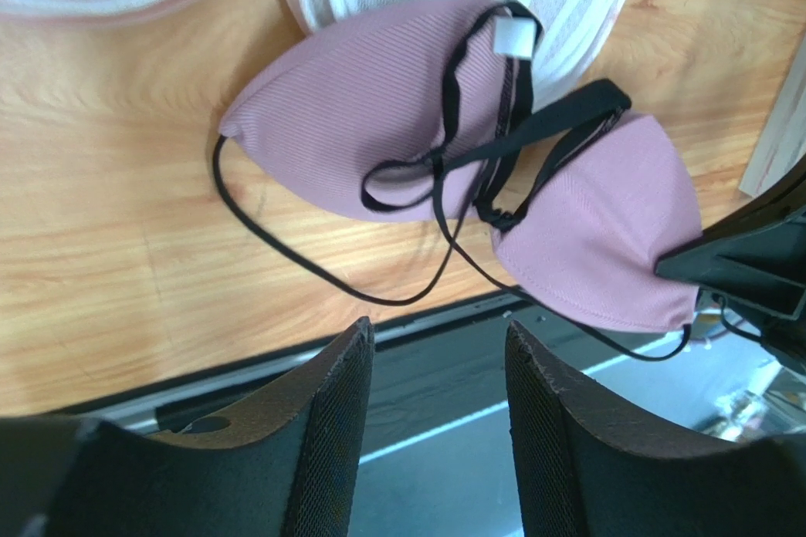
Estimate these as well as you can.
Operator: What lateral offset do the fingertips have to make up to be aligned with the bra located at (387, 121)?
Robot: 2.6 cm to the left.
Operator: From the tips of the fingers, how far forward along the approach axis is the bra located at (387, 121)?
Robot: Around 12.4 cm.
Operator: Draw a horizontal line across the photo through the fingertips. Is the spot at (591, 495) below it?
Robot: Yes.
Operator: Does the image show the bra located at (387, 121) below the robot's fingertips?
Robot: No.
